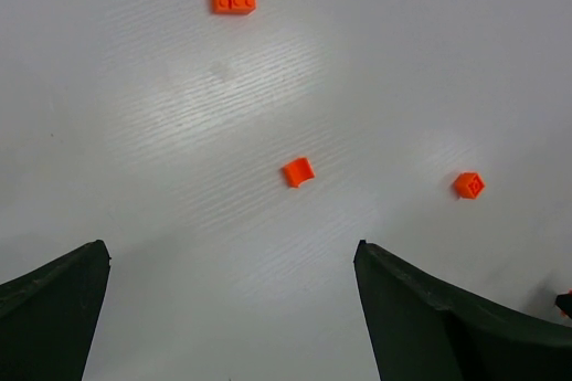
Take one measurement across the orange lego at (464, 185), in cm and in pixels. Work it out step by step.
True size ≈ 2.6 cm
Edge pixels: (453, 185), (484, 185)
Apparent size = 484 - 453 = 31 px
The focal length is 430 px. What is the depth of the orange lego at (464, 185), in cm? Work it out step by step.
Distance from the camera = focal length · true size / apparent size = 430 · 2.6 / 31 = 36.1 cm
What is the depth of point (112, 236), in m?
0.257
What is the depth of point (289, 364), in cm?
31.2
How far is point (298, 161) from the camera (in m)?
0.297
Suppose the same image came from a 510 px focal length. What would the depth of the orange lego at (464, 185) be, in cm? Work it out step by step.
Distance from the camera = focal length · true size / apparent size = 510 · 2.6 / 31 = 42.8 cm
